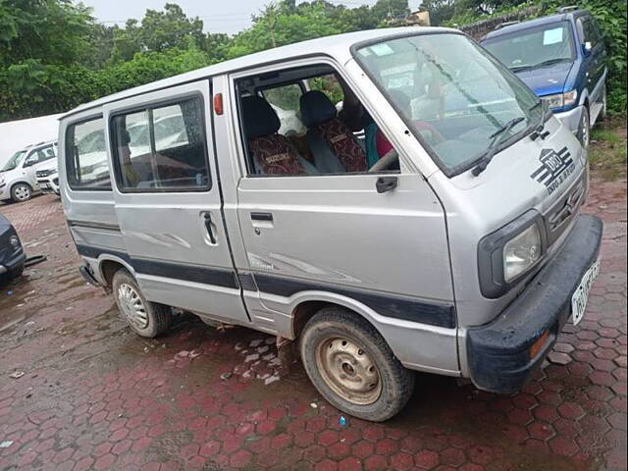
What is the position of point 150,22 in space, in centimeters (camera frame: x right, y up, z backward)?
(-1672, 2185, -5044)

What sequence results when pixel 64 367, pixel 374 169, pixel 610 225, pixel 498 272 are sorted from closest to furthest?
pixel 610 225, pixel 498 272, pixel 374 169, pixel 64 367

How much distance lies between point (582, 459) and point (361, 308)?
123 cm

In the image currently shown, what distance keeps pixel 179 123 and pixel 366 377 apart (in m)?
1.97

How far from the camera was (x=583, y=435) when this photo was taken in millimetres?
2416

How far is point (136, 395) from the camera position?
12.1ft

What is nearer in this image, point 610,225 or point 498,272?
point 610,225

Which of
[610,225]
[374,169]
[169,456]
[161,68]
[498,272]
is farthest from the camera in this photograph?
[161,68]

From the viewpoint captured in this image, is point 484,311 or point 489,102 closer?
point 484,311

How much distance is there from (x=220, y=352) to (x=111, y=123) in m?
1.99

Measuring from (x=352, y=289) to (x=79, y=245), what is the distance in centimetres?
320

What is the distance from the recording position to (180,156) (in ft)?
10.7

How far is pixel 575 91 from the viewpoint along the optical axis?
5.39 m

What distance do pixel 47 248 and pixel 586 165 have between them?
902cm

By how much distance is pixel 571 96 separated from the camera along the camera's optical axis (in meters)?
5.42

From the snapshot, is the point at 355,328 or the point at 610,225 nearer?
the point at 610,225

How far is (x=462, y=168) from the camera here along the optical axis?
222 cm

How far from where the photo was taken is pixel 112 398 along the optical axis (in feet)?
12.2

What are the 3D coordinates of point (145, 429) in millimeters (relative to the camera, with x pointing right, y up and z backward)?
(-1114, -1283, -3262)

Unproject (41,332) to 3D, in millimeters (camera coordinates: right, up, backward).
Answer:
(-2949, -1047, -5336)

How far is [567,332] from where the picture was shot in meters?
3.21

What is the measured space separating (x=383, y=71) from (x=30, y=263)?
7.59 m

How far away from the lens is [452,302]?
2189 mm
